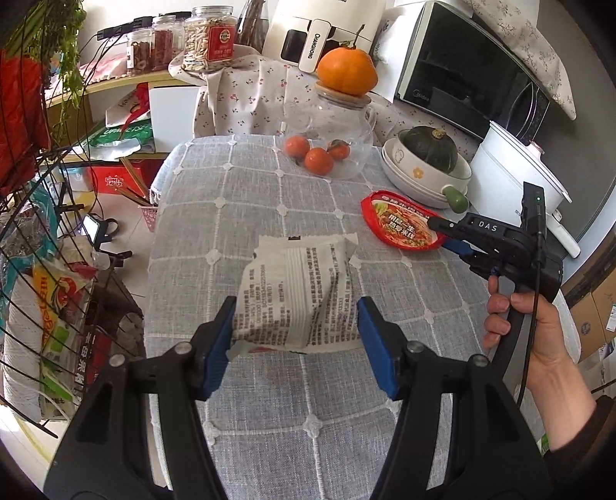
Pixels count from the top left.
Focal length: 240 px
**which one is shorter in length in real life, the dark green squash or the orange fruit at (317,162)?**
The orange fruit.

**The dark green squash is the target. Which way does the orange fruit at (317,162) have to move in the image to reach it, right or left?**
Right.

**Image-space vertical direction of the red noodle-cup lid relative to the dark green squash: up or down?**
Down.

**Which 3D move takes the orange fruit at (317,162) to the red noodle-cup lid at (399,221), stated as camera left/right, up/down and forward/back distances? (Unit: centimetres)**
Right: 9.5 centimeters; down: 8.8 centimeters; back: 5.2 centimeters.

